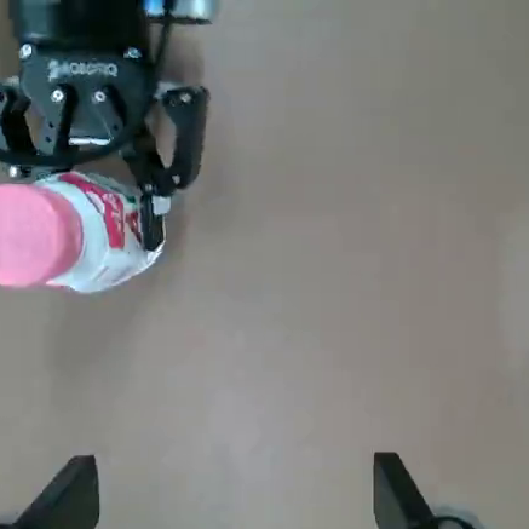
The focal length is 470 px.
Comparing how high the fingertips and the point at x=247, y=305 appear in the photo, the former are lower.
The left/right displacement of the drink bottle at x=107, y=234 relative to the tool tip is 7.6cm to the left.
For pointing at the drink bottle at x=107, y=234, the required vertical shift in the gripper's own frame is up.
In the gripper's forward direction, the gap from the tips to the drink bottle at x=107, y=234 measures 10.2cm.
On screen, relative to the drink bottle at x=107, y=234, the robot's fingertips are lower.
